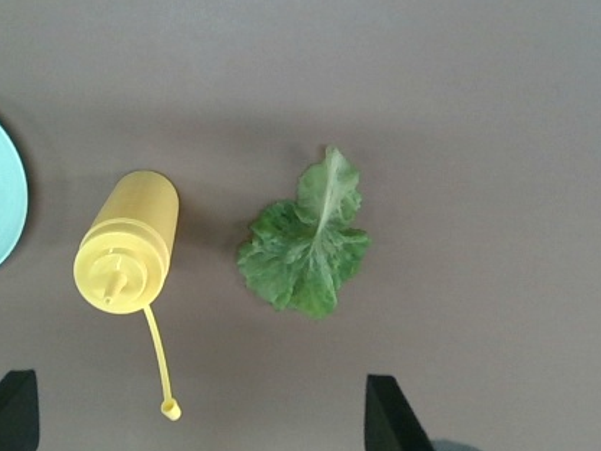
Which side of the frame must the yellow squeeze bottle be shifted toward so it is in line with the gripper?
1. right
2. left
1

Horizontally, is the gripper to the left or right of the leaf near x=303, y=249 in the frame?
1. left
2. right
1

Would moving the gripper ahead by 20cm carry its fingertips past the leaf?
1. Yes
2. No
2

